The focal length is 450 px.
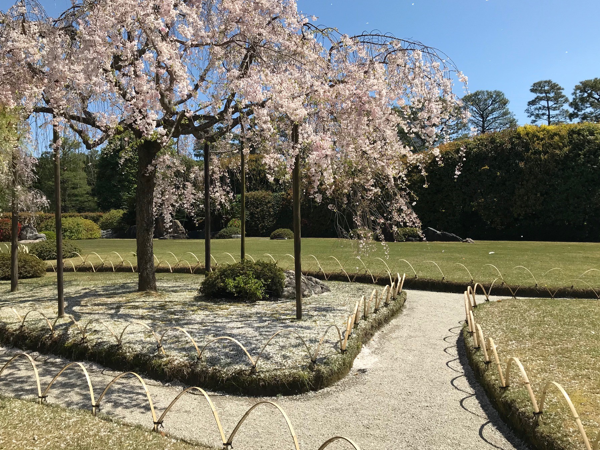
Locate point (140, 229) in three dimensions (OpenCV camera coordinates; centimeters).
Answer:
(-341, 10, 964)

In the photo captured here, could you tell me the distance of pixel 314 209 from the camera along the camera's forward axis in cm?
2393

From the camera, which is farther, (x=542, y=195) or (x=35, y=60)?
(x=542, y=195)

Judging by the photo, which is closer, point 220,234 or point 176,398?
point 176,398

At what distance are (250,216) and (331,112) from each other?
18.8 meters

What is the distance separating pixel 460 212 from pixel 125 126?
17.4 meters

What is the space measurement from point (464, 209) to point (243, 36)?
17.1 m

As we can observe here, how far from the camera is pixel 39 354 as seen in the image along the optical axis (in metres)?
6.63

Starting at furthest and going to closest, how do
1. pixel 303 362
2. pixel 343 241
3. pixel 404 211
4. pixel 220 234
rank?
pixel 220 234 > pixel 343 241 > pixel 404 211 > pixel 303 362

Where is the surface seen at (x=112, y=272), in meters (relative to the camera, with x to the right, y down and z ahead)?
(-5.59, 1.41, 13.53)

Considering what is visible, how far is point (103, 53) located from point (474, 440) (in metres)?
6.78

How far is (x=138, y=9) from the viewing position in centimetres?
646

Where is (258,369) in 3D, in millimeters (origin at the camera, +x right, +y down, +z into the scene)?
(-485, 1688, 5316)

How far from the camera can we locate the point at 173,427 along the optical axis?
166 inches

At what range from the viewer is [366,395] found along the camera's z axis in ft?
16.4

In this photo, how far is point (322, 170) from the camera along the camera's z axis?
847 cm

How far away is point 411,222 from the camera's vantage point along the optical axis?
999 cm

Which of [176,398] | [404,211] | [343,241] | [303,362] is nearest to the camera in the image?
[176,398]

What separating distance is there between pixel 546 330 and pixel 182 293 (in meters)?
6.97

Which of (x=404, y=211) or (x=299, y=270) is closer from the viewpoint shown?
(x=299, y=270)

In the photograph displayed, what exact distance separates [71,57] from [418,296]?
27.0 ft

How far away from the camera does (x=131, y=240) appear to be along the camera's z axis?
24.1 m

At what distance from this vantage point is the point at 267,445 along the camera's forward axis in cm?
389
